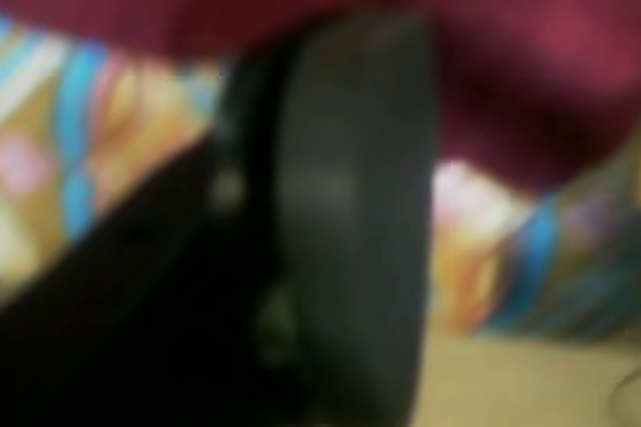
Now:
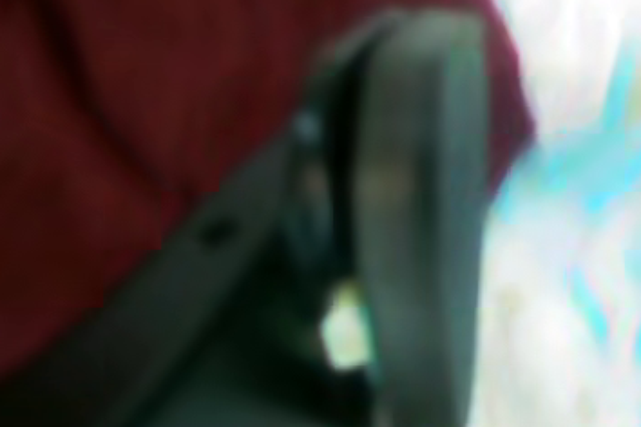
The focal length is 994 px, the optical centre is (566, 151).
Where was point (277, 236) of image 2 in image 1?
on the gripper
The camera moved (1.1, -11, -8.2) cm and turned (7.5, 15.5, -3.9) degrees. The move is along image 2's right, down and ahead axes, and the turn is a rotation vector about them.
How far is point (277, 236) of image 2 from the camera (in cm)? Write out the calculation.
Same point in image 1: it moves with the camera, so can't triangulate
Estimated depth ≈ 8.4 cm
